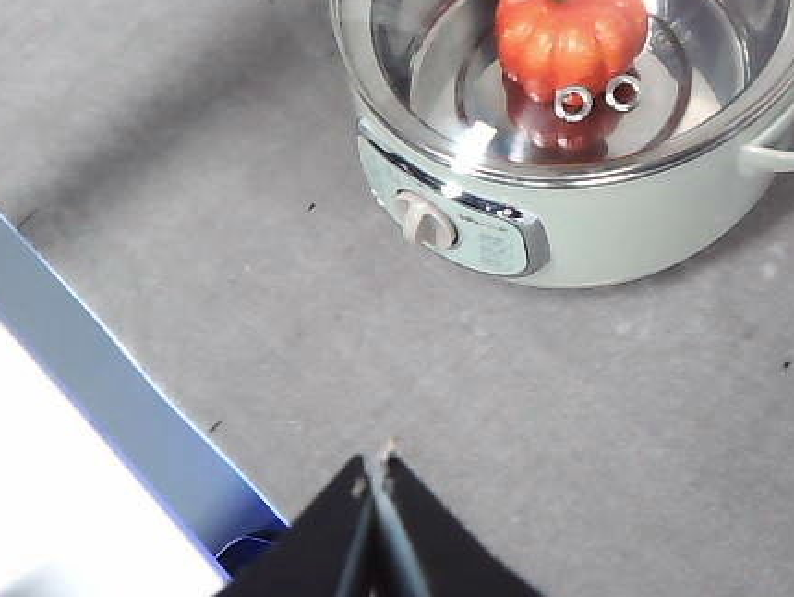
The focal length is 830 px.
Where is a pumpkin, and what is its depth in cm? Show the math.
Location: (575, 32)
Edge pixels: (496, 45), (647, 26)
Size in the image = √((647 - 496)² + (45 - 26)²) = 152 px
Actual size ≈ 7.9 cm
Distance from the camera = focal length · actual size / size in the image = 830 · 7.9 / 152 = 43.1 cm
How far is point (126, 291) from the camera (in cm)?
56.2
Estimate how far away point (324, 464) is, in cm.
49.0
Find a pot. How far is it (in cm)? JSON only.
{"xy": [521, 196], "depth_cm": 38.7}
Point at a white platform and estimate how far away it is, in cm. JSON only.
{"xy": [10, 522], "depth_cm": 51.2}
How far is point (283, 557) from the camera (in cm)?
9.5
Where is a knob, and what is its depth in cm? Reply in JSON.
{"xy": [427, 226], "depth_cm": 43.5}
